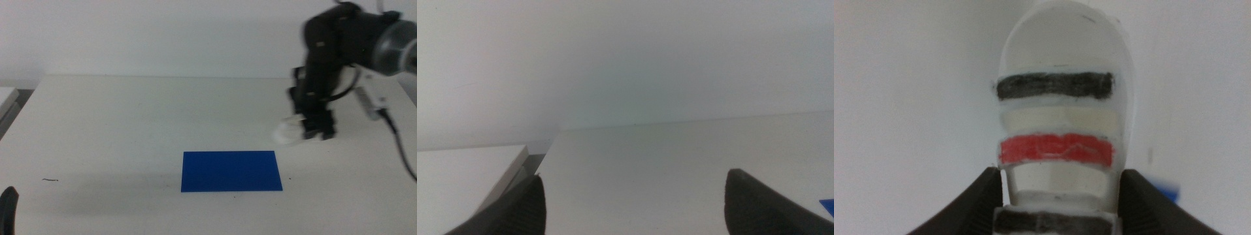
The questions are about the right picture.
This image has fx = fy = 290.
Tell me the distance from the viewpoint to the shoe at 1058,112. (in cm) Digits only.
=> 10.2
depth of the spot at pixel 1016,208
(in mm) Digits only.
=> 100
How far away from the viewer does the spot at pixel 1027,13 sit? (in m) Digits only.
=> 0.206
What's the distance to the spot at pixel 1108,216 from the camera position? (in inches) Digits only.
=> 3.8
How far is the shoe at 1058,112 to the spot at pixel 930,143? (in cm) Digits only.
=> 16.7
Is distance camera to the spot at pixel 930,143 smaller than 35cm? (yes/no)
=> yes
